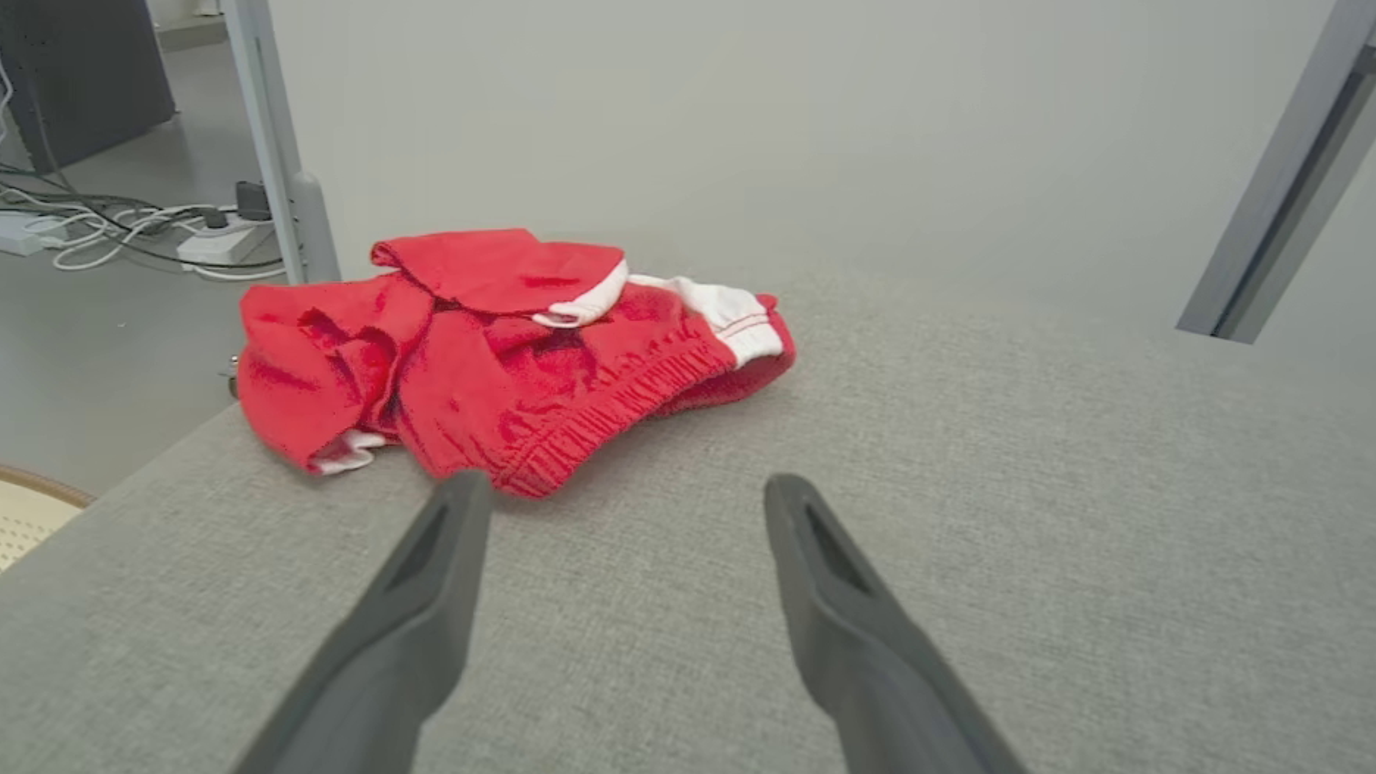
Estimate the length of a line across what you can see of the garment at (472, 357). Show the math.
Real size ≈ 21.6 cm
Edge pixels: (247, 332), (756, 389)
Apparent size = √((756 - 247)² + (389 - 332)²) = 512 px
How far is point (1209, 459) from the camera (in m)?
0.270
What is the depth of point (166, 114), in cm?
198.5
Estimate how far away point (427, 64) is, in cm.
77.6
